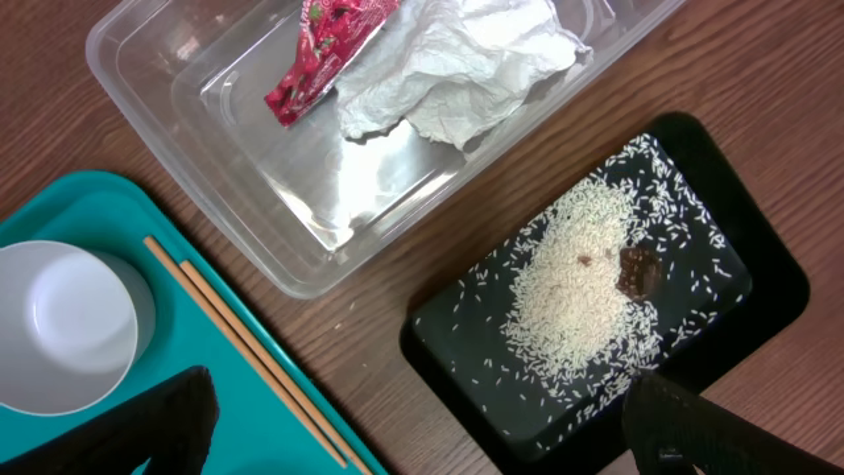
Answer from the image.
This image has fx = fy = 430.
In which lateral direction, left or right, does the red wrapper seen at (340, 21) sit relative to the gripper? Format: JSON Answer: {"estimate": "left"}
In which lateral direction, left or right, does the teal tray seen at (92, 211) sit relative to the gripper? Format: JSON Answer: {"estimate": "left"}
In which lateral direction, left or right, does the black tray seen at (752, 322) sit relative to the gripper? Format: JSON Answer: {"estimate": "right"}
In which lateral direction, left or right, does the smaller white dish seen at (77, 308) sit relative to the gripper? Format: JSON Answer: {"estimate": "left"}
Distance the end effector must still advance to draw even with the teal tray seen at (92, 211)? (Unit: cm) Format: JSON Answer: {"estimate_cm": 22.9}
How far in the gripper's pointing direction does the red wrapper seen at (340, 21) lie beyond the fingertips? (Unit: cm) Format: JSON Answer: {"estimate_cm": 24.8}
